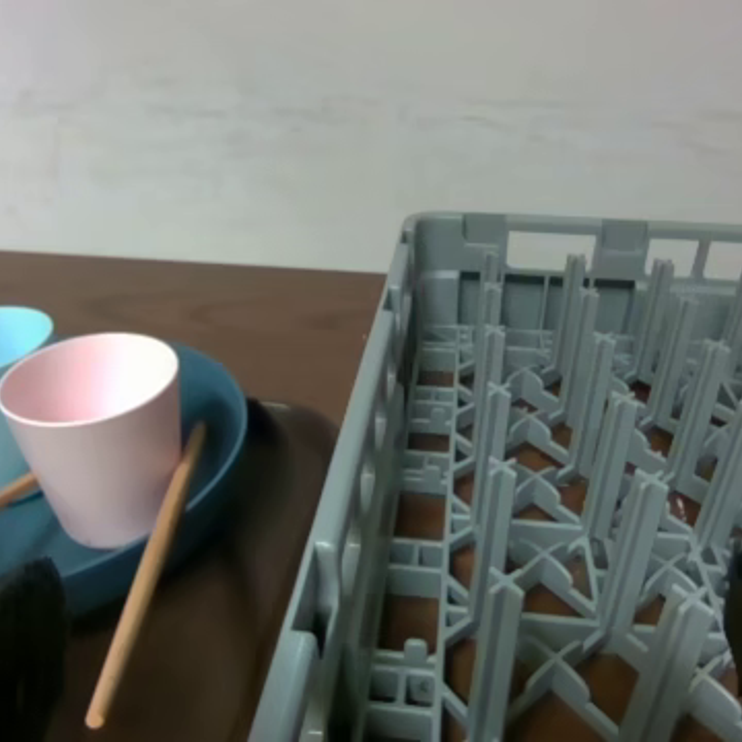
Q: In which lateral direction, left or right, does the cup located at [91, 392] sit relative to the gripper?
A: right
B: left
A: B
Q: Still short of the cup located at [91, 392] after the jaws advance 100 mm straight ahead?
A: Yes
B: No
A: A
